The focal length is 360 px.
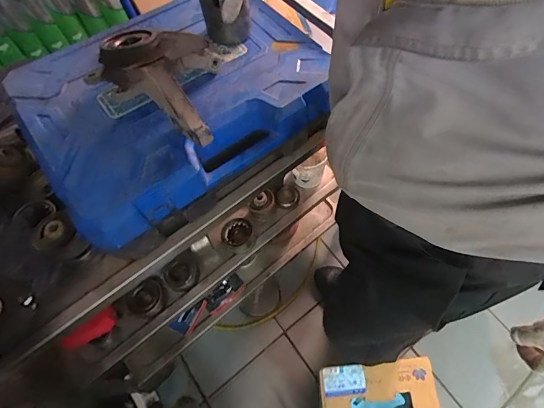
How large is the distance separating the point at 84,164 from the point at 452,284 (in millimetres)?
560

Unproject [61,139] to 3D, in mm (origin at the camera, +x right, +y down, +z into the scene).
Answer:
(-332, -108, 632)

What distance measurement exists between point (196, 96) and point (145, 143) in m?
0.12

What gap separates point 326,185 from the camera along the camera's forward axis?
99.3cm

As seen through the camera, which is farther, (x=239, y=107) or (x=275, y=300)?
(x=275, y=300)

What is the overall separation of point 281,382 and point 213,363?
0.777 feet

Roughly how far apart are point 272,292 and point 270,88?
0.88 metres

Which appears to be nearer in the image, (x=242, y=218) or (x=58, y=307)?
(x=58, y=307)

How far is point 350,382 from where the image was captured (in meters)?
0.81

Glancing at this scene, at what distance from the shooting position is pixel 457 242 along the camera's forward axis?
0.34 metres

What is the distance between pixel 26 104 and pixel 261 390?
3.399ft

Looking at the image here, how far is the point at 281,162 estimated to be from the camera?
709mm

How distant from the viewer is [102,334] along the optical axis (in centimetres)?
85.7

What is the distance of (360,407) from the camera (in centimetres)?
85.1

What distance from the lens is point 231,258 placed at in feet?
3.05

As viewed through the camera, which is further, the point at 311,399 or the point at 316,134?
the point at 311,399

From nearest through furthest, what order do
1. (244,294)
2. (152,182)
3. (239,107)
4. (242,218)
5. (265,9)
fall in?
(152,182), (239,107), (265,9), (242,218), (244,294)

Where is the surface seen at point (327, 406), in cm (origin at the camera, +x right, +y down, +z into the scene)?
(12.7, 42.8, 79.5)

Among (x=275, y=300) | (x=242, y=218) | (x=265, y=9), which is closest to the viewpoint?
(x=265, y=9)

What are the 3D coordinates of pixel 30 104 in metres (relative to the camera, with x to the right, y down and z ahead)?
(-0.406, -0.176, 0.675)

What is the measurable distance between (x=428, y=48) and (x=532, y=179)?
0.484 ft

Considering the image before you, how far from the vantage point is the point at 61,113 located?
660mm

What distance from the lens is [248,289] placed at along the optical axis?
1.19 metres
